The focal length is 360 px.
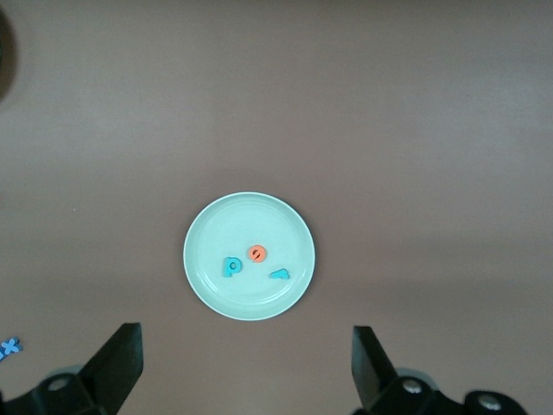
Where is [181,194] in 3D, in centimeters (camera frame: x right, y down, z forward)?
(-14.8, -2.0, 55.9)

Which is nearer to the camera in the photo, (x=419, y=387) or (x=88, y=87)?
(x=419, y=387)

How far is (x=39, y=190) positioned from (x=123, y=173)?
0.467 feet

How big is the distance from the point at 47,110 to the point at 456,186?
25.18 inches

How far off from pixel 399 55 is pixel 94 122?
18.63 inches

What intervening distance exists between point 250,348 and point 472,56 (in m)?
0.563

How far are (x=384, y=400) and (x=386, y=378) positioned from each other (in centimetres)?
1.4

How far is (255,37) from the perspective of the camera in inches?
20.76

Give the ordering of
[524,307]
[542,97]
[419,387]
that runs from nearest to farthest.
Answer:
1. [419,387]
2. [542,97]
3. [524,307]

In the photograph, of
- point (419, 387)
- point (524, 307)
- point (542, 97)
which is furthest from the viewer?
point (524, 307)

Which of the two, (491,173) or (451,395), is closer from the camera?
(491,173)

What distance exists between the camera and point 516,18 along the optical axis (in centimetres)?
51.4

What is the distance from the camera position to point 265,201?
54.1 centimetres

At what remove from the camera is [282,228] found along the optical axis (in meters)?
0.551

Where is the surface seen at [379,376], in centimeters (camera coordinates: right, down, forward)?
(3.3, 5.4, 11.4)

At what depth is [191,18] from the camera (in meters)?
0.527

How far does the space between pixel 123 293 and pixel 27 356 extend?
0.204 m

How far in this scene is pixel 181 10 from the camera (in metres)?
0.526

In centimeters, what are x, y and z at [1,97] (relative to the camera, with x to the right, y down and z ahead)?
(-42.8, -17.2, 54.9)

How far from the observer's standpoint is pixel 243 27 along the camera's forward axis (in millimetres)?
526

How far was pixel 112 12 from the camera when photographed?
52.9 centimetres

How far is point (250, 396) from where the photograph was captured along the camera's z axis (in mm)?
595
